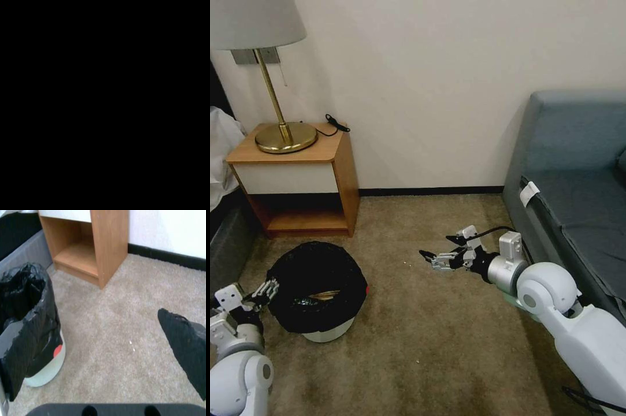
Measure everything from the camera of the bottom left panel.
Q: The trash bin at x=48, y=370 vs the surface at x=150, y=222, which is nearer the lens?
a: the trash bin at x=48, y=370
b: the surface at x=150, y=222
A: a
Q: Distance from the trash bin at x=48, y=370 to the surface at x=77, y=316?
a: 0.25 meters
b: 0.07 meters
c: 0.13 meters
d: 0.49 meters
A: a
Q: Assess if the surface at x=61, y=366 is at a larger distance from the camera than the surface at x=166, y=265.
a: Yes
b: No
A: b
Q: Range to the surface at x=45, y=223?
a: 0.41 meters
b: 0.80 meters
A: b
